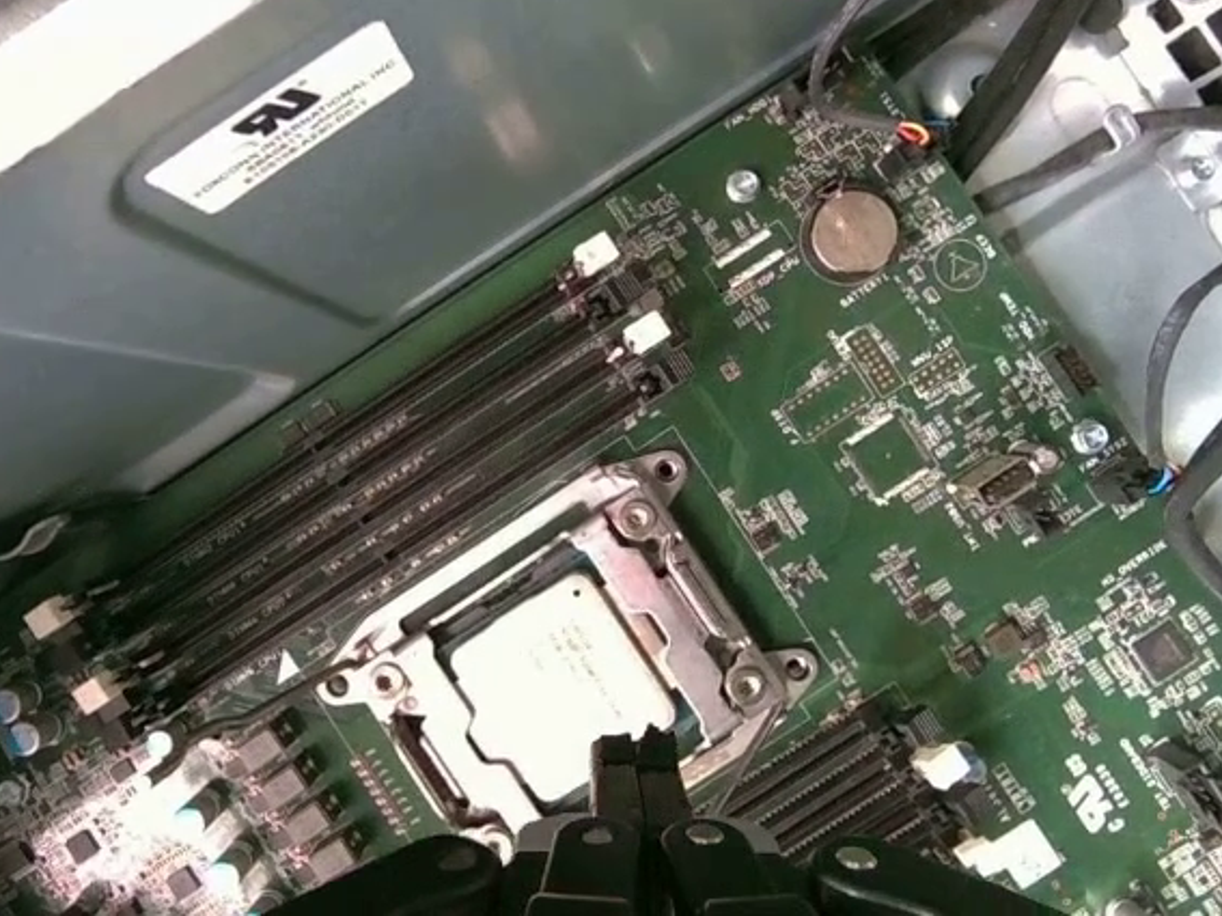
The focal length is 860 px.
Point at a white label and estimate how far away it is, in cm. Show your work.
Position in the image: (363, 70)
Edges: (175, 196), (397, 47)
Span in the image = sqrt((397 - 175)**2 + (196 - 47)**2) = 267 px
True span ~ 3.0 cm
Depth = focal length * true span / span in the image = 860 * 3.0 / 267 = 9.7 cm
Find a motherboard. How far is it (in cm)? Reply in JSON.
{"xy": [755, 468], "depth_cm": 20.2}
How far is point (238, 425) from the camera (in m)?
0.202
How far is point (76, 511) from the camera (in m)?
0.193
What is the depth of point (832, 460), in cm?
20.1
